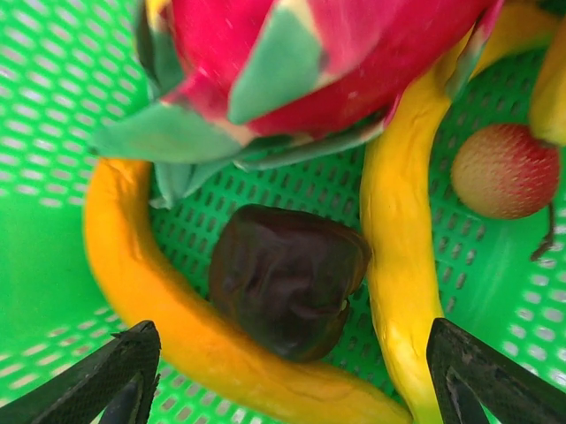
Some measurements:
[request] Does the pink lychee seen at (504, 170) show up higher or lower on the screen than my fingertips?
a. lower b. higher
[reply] b.
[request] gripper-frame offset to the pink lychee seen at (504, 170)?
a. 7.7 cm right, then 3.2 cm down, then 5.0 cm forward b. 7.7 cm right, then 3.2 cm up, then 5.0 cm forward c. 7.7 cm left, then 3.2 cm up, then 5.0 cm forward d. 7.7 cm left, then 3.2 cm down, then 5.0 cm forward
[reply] b.
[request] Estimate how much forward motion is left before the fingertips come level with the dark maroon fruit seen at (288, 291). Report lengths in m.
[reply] 0.018 m
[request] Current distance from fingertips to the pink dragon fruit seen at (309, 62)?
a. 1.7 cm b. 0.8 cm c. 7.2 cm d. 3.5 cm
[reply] c.
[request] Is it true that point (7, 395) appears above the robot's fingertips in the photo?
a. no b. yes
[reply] a.
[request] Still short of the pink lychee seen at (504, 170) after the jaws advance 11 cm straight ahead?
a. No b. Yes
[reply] a.
